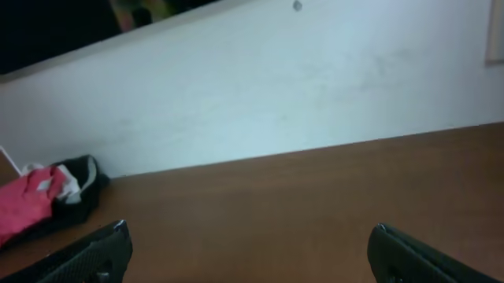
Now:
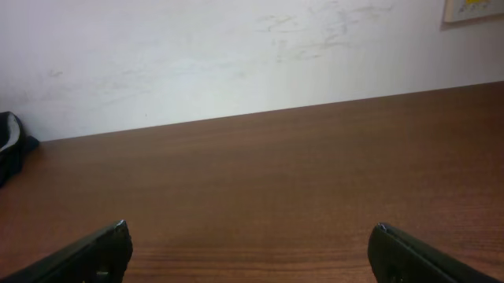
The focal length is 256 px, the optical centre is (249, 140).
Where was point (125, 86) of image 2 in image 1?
[182, 130]
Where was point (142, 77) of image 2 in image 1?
[196, 122]
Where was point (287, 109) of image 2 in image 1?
[329, 147]
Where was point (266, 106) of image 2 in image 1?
[308, 144]
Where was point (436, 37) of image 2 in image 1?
[479, 74]
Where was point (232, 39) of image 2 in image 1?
[275, 87]
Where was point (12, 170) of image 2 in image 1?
[93, 204]
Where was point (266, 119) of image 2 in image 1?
[309, 158]
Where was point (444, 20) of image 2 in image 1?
[488, 58]
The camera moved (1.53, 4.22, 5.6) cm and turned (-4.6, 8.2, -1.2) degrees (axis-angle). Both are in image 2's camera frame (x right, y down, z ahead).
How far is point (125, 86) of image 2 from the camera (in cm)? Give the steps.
In image 1: (182, 130)
Lens distortion: small
Corrected for the turn = (182, 130) rotated by (4.6, -8.2, 1.2) degrees = (141, 106)
Parallax in y = 106 - 86 = 20 px
Pixels from centre = 106 - 140 = -34 px
Depth = (focal length × move down - pixels from centre × move ahead) / parallax = (256 × 4.22 - (-34) × 5.6) / 20 = (1080.32 - (-190.4)) / 20 = 1270.72 / 20 = 63.5 cm
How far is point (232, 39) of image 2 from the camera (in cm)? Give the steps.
In image 1: (275, 87)
Lens distortion: small
Corrected for the turn = (275, 87) rotated by (4.6, -8.2, 1.2) degrees = (240, 66)
Parallax in y = 66 - 39 = 27 px
Pixels from centre = 66 - 140 = -74 px
Depth = (focal length × move down - pixels from centre × move ahead) / parallax = (256 × 4.22 - (-74) × 5.6) / 27 = (1080.32 - (-414.4)) / 27 = 1494.72 / 27 = 55.4 cm
